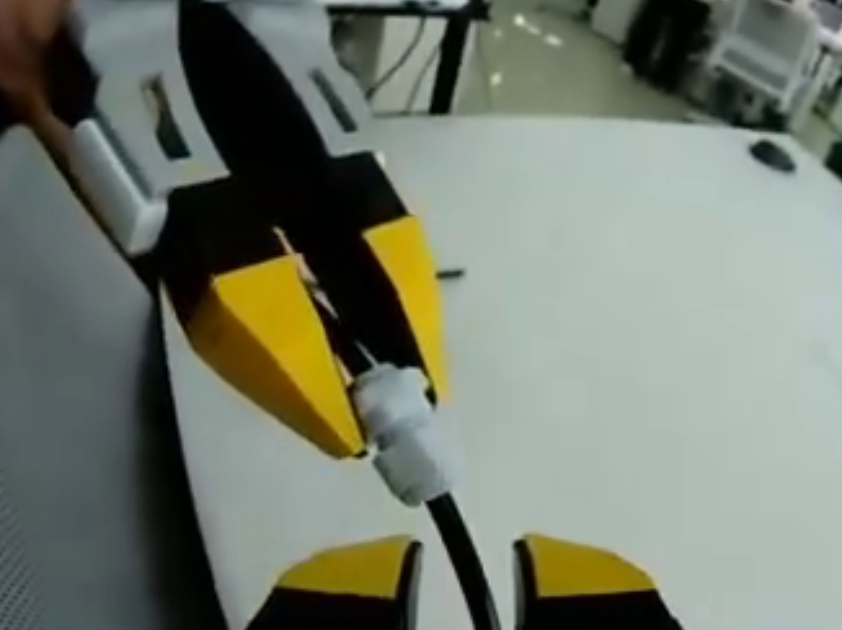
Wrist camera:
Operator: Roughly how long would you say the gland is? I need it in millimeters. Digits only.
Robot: 32
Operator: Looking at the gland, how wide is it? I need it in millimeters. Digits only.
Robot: 16
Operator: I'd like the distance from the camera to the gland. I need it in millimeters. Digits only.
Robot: 112
